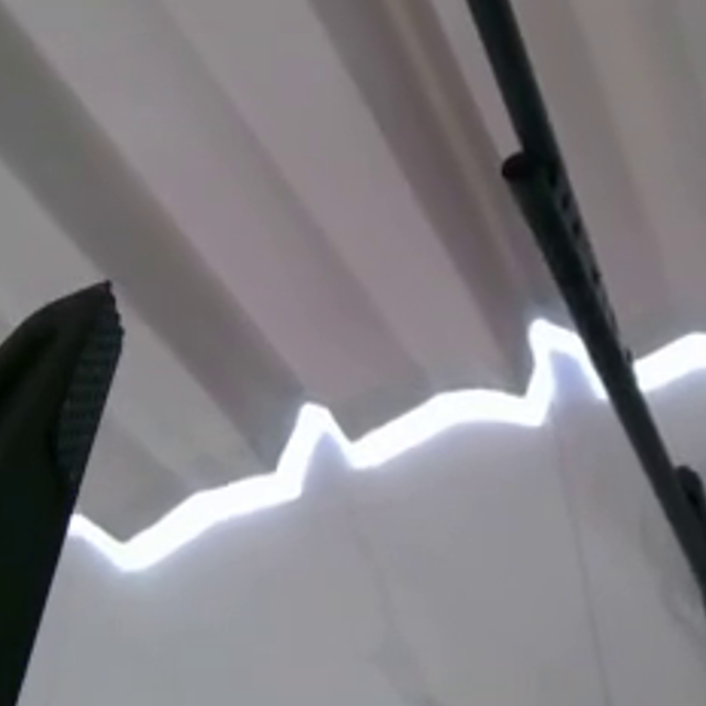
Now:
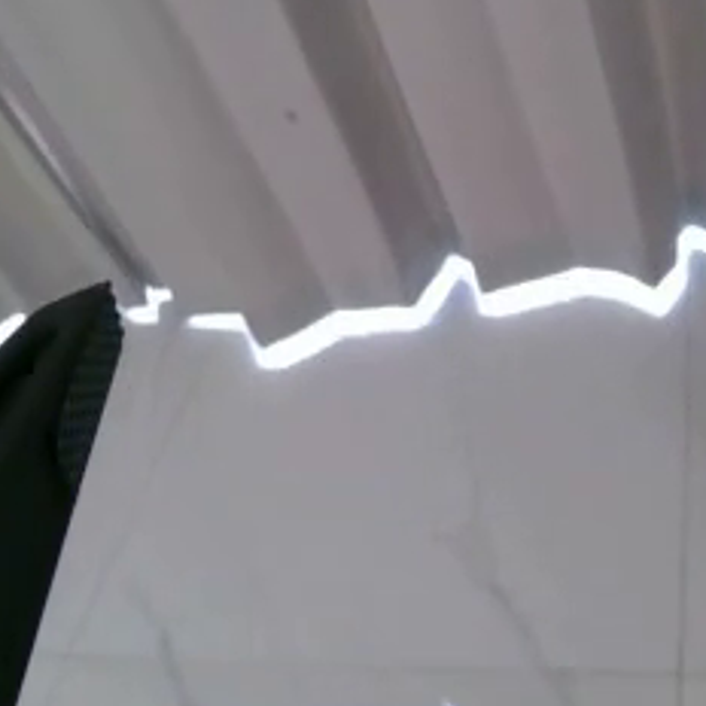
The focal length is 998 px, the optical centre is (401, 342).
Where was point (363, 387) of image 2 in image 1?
[249, 563]
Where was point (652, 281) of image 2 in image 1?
[518, 390]
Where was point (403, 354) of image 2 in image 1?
[283, 519]
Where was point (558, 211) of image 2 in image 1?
[405, 352]
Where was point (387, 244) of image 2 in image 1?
[231, 422]
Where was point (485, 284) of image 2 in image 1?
[349, 433]
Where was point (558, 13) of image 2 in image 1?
[366, 185]
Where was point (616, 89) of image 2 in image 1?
[437, 240]
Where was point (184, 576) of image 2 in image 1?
out of view
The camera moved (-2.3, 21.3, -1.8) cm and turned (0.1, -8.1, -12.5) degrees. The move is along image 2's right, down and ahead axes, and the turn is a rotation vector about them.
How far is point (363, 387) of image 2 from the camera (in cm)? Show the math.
Same point in image 1: (249, 563)
Lens distortion: small
Without the rotation = (249, 563) rotated by (-0.1, 8.1, 12.5) degrees = (347, 539)
Parallax in y = 539 − 387 = 152 px
Pixels from centre = 539 − 342 = 197 px
Depth = (focal length × move down − pixels from centre × move ahead) / parallax = (998 × 21.3 − 197 × (-1.8)) / 152 = (21257.4 − (-354.6)) / 152 = 21612 / 152 = 142.2 cm
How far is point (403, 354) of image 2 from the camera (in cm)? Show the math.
Same point in image 1: (283, 519)
Lens distortion: small
Without the rotation = (283, 519) rotated by (-0.1, 8.1, 12.5) degrees = (388, 505)
Parallax in y = 505 − 354 = 151 px
Pixels from centre = 505 − 342 = 163 px
Depth = (focal length × move down − pixels from centre × move ahead) / parallax = (998 × 21.3 − 163 × (-1.8)) / 151 = (21257.4 − (-293.4)) / 151 = 21550.8 / 151 = 142.7 cm
